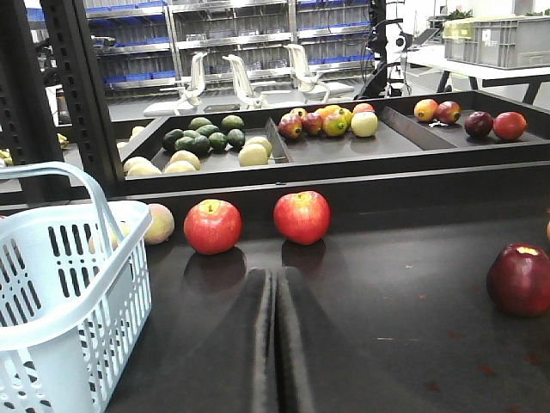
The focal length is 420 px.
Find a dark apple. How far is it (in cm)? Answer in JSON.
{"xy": [520, 279], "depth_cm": 49.2}
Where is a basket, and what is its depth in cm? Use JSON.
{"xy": [60, 293], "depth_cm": 60.6}
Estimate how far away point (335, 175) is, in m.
0.926
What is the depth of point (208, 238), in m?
0.693
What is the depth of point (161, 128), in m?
1.459
